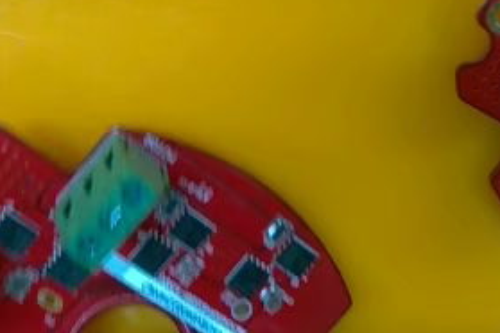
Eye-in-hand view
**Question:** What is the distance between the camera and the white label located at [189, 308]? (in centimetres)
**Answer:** 12.2 centimetres

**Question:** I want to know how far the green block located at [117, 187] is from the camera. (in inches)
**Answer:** 4.4 inches

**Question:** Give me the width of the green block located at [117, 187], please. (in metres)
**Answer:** 0.014 metres

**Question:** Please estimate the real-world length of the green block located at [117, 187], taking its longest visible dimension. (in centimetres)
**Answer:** 2.1 centimetres

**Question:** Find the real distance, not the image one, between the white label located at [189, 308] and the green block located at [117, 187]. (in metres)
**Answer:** 0.026 metres

